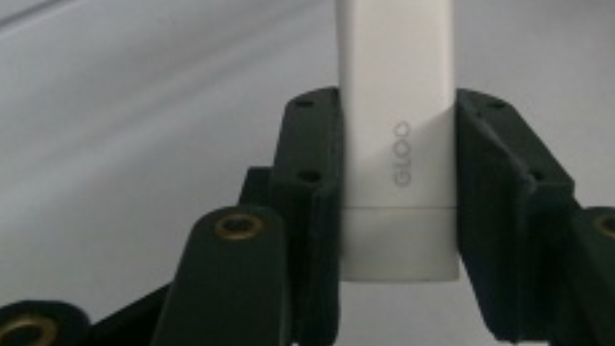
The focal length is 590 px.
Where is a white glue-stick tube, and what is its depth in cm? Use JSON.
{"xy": [396, 54], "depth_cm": 8.8}
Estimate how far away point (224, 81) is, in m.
0.177
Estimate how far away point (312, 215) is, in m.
0.074
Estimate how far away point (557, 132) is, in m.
0.207
